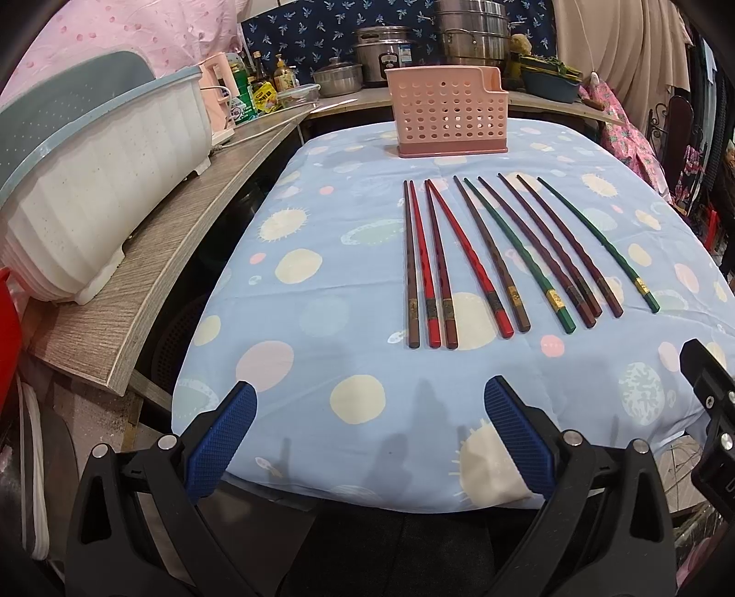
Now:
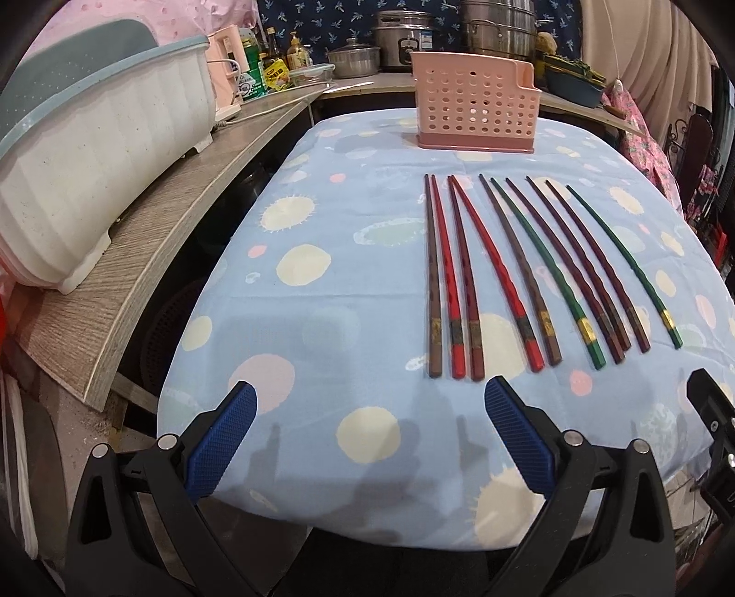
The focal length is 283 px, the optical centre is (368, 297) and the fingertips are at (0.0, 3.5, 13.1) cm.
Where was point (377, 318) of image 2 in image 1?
[362, 303]
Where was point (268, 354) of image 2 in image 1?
[270, 341]
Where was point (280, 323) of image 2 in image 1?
[280, 314]
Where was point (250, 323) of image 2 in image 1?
[254, 317]
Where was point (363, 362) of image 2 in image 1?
[351, 339]
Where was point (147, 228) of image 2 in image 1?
[158, 242]
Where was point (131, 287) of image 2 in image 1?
[148, 289]
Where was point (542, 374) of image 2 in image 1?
[513, 340]
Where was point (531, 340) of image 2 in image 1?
[500, 311]
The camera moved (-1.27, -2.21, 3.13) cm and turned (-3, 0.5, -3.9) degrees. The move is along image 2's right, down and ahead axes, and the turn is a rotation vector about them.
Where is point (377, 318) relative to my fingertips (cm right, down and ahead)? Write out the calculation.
Same point in image 1: (362, 303)
Lens distortion: small
Without the rotation = (362, 303) rotated by (3, -0.5, 3.9) degrees = (360, 288)
Shift in y = 288 - 318 = -30 px
Pixels from centre = 288 - 297 = -9 px
Depth = (focal length * move down - pixels from centre * move ahead) / shift = (283 * (-2.21) - (-9) * 3.13) / (-30) = (-625.43 - (-28.17)) / (-30) = -597.26 / (-30) = 19.9 cm
Right of the camera = (x - centre x) * depth / focal length = (377 - 368) * 19.9 / 283 = 0.6 cm
Down from the camera = (y - centre y) * depth / focal length = (318 - 297) * 19.9 / 283 = 1.5 cm
Offset = (right, down, depth) - fingertips = (0.6, 1.5, 19.9) - (0.0, 3.5, 13.1) = (0.6, -2.0, 6.8) cm
Is that point where the fingertips would close? no
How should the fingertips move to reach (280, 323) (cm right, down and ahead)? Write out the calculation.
Same point in image 1: (280, 314)
Lens distortion: small
Without the rotation = (280, 314) rotated by (3, -0.5, 3.9) degrees = (277, 293)
Shift in y = 293 - 323 = -30 px
Pixels from centre = 293 - 297 = -4 px
Depth = (focal length * move down - pixels from centre * move ahead) / shift = (283 * (-2.21) - (-4) * 3.13) / (-30) = (-625.43 - (-12.52)) / (-30) = -612.91 / (-30) = 20.4 cm
Right of the camera: about -6.6 cm
Down from the camera: about 1.9 cm
Offset = (right, down, depth) - fingertips = (-6.6, 1.9, 20.4) - (0.0, 3.5, 13.1) = (-6.6, -1.6, 7.3) cm
Is that point where the fingertips would close? no
